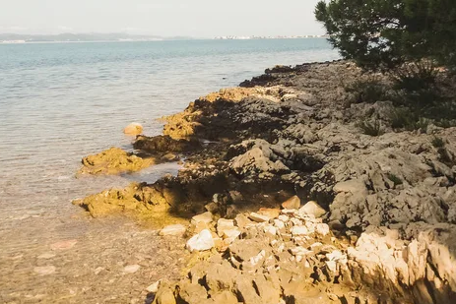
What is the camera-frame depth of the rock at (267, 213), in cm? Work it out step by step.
Edges: (257, 212), (279, 212)
Actual span across the view ≈ 35.6 cm
Apparent span = 279 − 257 = 22 px
Focal length ≈ 410 px
Depth = focal length × actual span ÷ apparent span = 410 × 35.6 ÷ 22 = 663.5 cm
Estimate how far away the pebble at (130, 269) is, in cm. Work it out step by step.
Edges: (123, 269), (140, 267)
Actual span across the view ≈ 23.2 cm
Apparent span = √((140 − 123)² + (269 − 267)²) = 17 px
Depth = focal length × actual span ÷ apparent span = 410 × 23.2 ÷ 17 = 559.5 cm
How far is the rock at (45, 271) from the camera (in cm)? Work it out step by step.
Edges: (34, 271), (56, 269)
Actual span across the view ≈ 30.0 cm
Apparent span = √((56 − 34)² + (271 − 269)²) = 22 px
Depth = focal length × actual span ÷ apparent span = 410 × 30.0 ÷ 22 = 559.1 cm
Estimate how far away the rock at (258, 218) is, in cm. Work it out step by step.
Edges: (248, 215), (269, 221)
Actual span across the view ≈ 32.3 cm
Apparent span = √((269 − 248)² + (221 − 215)²) = 22 px
Depth = focal length × actual span ÷ apparent span = 410 × 32.3 ÷ 22 = 602.0 cm
